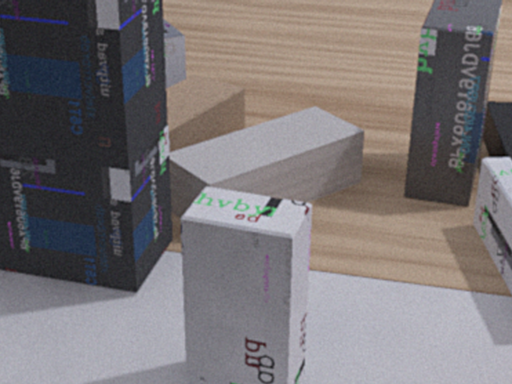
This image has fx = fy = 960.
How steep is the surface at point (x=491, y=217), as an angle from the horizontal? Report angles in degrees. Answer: About 90 deg.
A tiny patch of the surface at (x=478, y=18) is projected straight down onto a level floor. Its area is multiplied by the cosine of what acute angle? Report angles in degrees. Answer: About 0 deg.
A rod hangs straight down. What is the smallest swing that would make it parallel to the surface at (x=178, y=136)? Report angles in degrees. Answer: About 1 deg.
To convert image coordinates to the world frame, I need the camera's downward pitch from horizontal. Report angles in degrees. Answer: About 28 deg.
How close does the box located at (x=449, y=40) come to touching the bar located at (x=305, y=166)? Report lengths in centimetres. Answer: About 1.9 centimeters.
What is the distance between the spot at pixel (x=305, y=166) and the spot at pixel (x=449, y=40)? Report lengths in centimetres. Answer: About 7.2 centimeters.
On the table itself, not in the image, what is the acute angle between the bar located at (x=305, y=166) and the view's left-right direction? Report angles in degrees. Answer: About 38 deg.
